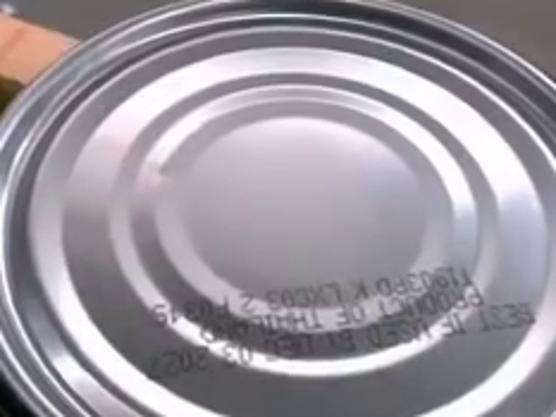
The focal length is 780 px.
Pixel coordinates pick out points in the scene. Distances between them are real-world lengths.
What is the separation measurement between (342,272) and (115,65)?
0.039 m

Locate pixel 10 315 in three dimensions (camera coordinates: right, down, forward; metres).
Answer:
(-0.028, 0.011, 0.078)

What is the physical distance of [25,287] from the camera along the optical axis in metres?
0.080

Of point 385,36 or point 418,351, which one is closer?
point 418,351

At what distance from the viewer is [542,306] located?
0.274 feet

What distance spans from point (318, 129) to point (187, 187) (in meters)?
0.017

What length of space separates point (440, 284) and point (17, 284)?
0.147 feet

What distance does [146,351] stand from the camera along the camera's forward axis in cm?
7.7

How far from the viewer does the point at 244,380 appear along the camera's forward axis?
3.00 inches

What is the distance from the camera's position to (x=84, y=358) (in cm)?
7.6

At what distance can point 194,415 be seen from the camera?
0.074 metres

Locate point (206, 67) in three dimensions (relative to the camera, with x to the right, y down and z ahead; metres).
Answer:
(-0.009, -0.018, 0.097)

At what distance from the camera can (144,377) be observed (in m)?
0.075

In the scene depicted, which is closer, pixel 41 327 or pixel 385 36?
pixel 41 327

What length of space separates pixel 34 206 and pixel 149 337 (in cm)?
2.1

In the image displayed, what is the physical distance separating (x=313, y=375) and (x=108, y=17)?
5.714ft

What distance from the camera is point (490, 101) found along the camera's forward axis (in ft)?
0.325

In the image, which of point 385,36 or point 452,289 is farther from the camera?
point 385,36

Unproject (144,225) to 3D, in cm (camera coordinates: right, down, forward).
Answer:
(-1.5, 0.2, 8.5)

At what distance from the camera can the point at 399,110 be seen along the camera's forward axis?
9.6cm
